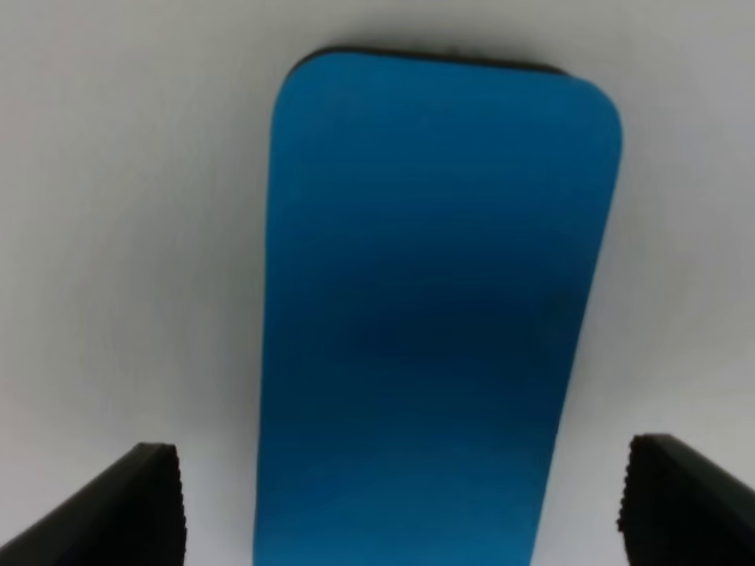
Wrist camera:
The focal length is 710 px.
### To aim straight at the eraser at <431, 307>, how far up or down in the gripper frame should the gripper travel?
To bring the jaws onto the eraser at <431, 307> vertically in the wrist view, the gripper should travel 0.025 m up.

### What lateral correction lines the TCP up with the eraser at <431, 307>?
Lining my fingers up with the eraser at <431, 307> takes a sideways move of 0.005 m right.

